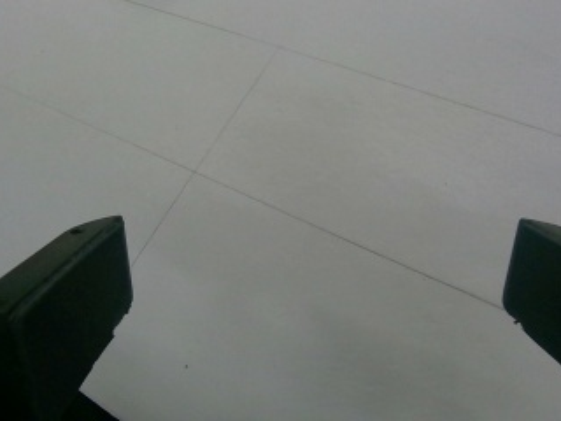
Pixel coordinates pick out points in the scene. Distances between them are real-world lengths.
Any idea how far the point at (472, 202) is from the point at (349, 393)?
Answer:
0.101 m.
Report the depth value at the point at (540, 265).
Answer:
0.081 m.
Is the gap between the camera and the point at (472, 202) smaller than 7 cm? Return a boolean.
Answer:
False
